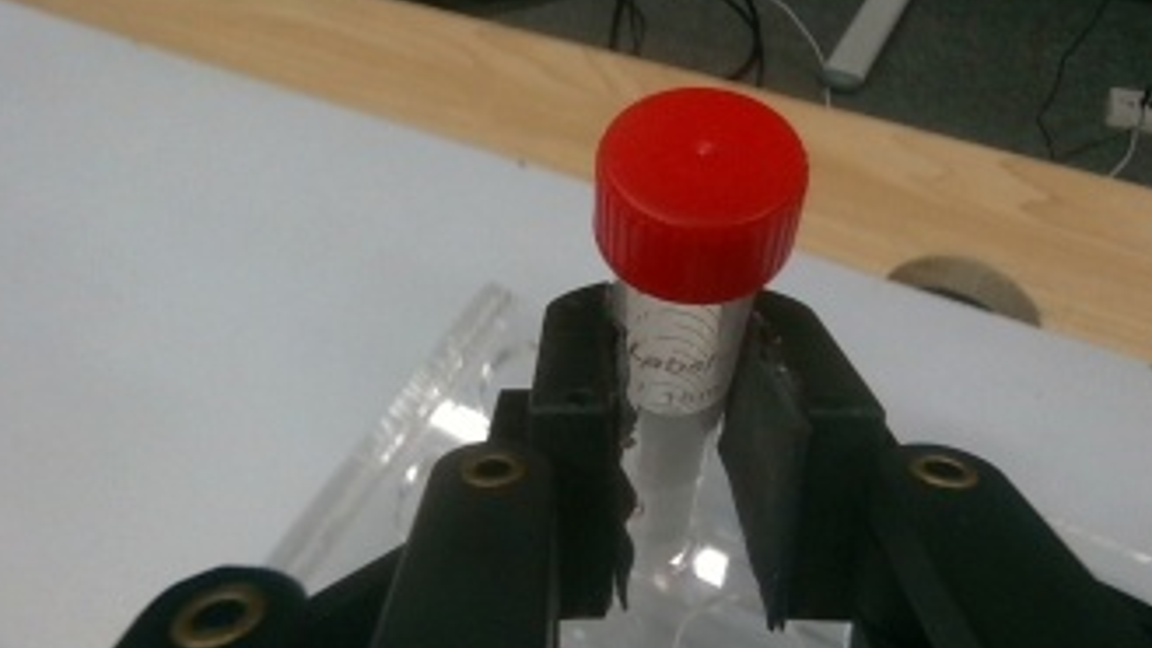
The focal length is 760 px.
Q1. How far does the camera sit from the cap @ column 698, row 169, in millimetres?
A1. 60 millimetres

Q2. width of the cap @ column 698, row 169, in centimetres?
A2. 1.6 centimetres

